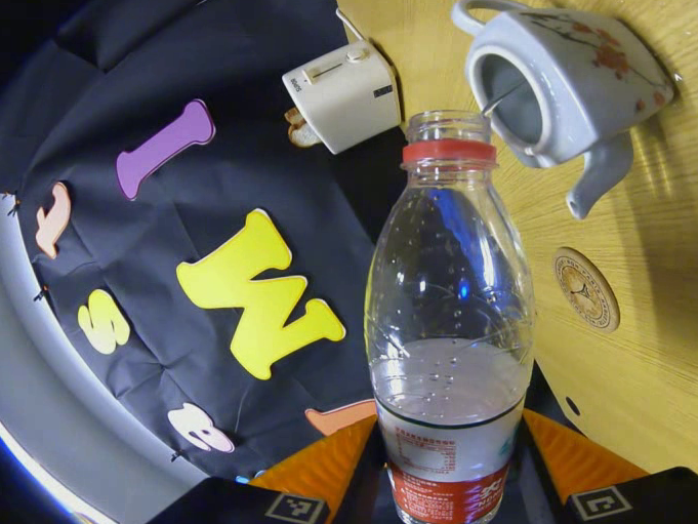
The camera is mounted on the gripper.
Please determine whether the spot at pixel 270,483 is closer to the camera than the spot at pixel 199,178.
Yes.
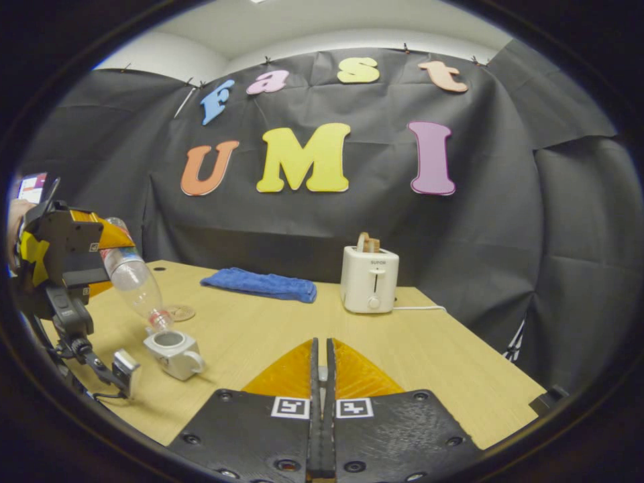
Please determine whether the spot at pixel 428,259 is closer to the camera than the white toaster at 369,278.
No.
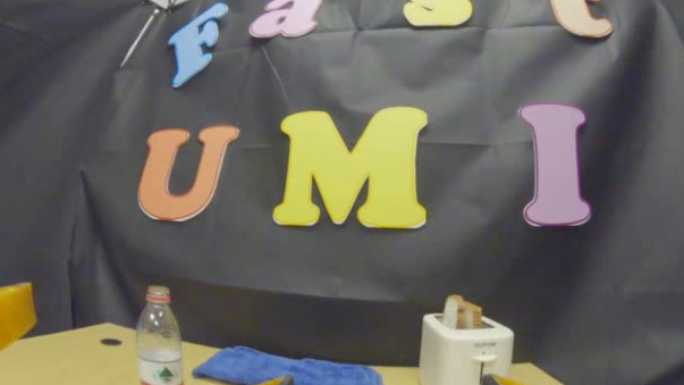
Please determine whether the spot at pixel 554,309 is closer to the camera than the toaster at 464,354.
No.
